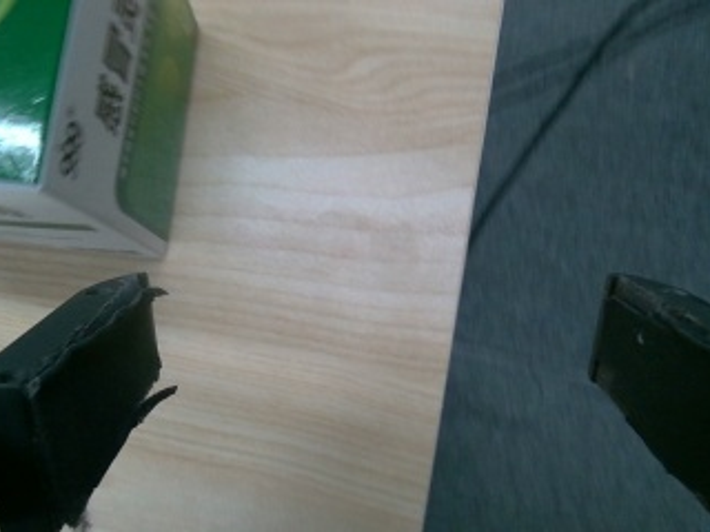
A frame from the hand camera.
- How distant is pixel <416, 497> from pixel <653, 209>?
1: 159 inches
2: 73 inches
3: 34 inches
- 3
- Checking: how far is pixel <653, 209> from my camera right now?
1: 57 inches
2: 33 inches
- 2
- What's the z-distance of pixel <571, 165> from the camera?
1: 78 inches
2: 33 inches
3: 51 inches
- 2
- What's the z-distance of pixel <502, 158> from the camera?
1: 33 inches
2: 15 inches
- 1
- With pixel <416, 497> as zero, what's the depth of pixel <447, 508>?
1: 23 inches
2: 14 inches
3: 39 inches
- 1
